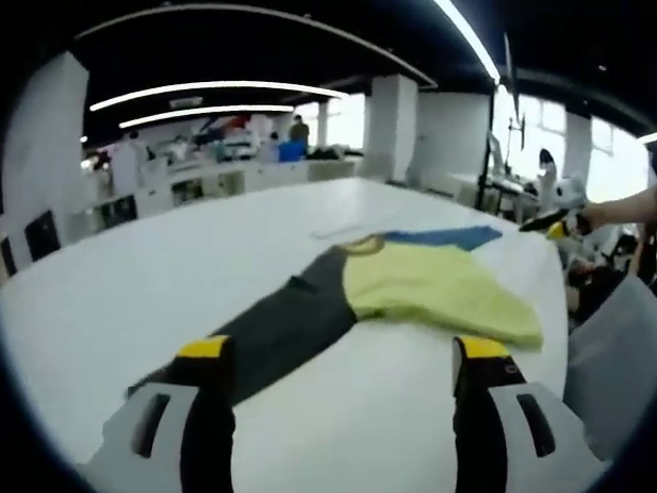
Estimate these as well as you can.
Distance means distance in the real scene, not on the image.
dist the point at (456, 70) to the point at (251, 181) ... 4.339 meters
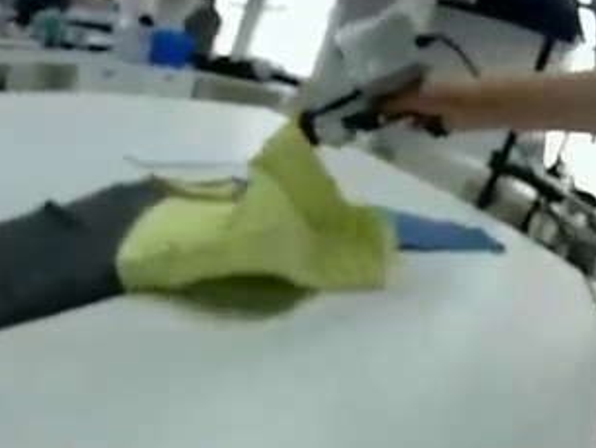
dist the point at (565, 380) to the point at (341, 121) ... 0.326 meters
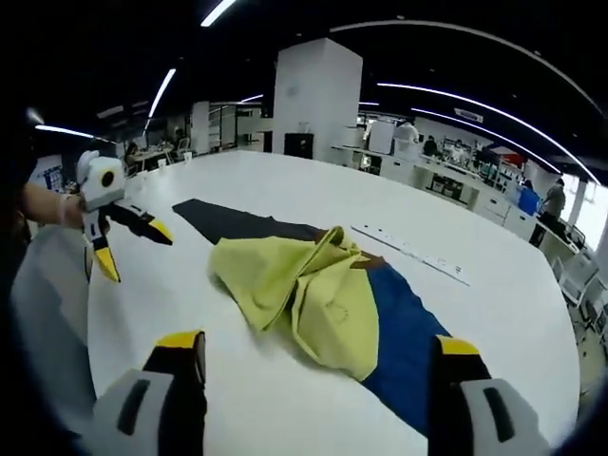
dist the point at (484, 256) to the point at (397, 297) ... 0.358 meters
